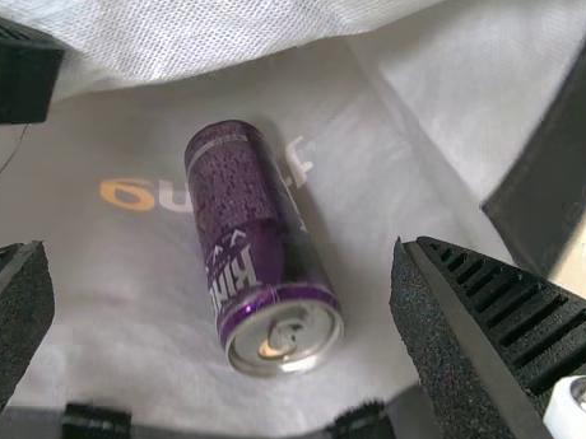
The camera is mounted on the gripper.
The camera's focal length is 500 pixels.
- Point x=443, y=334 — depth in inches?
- Around 3.4 inches
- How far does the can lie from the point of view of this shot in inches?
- Around 8.9 inches
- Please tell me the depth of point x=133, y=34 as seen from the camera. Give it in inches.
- Around 5.4 inches
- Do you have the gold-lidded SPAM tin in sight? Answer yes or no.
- No
